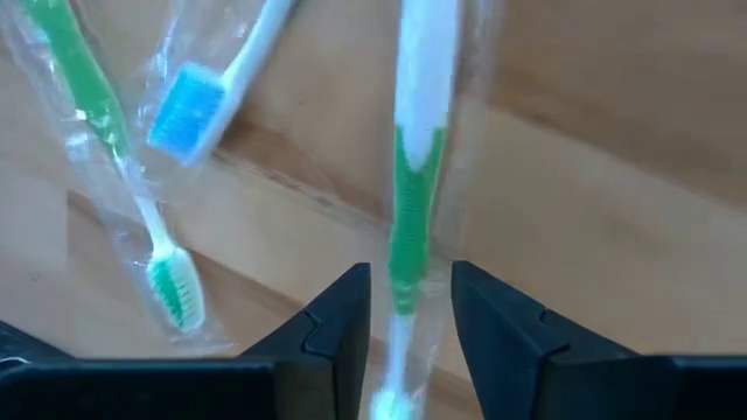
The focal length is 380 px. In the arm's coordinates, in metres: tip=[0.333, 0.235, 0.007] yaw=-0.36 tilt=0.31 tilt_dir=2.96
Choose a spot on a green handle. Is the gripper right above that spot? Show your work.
Green handle: at (50, 19)
Going straight down, the gripper lands at: (422, 263)
Gap right in the picture ≈ -0.120 m
Gap up in the picture ≈ 0.068 m
Picture right, in the arm's axes = (cos(yaw), sin(yaw)) = (cos(-0.36), sin(-0.36)) = (0.936, -0.352)
Picture up, in the arm's axes = (-sin(yaw), cos(yaw)) = (0.352, 0.936)
Move = gap right × picture right + gap up × picture up = -0.120 × (0.936, -0.352) + 0.068 × (0.352, 0.936) = (-0.088, 0.106) m
Goal = tip + move = (0.333, 0.235) + (-0.088, 0.106) = (0.245, 0.341) m
Distance to move = √((-0.088)² + 0.106²) = 0.138 m
Lined up (within 0.02 m)? 0.138 ≥ 0.02, so no
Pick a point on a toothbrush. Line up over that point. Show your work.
Toothbrush: at (201, 105)
Going straight down, the gripper lands at: (422, 263)
Gap right in the picture ≈ -0.064 m
Gap up in the picture ≈ 0.045 m
Picture right, in the arm's axes = (cos(yaw), sin(yaw)) = (cos(-0.36), sin(-0.36)) = (0.936, -0.352)
Picture up, in the arm's axes = (-sin(yaw), cos(yaw)) = (0.352, 0.936)
Move = gap right × picture right + gap up × picture up = -0.064 × (0.936, -0.352) + 0.045 × (0.352, 0.936) = (-0.044, 0.065) m
Goal = tip + move = (0.333, 0.235) + (-0.044, 0.065) = (0.289, 0.300) m
Distance to move = √((-0.044)² + 0.065²) = 0.078 m
Lined up before the move (within 0.02 m)? 0.078 ≥ 0.02, so no
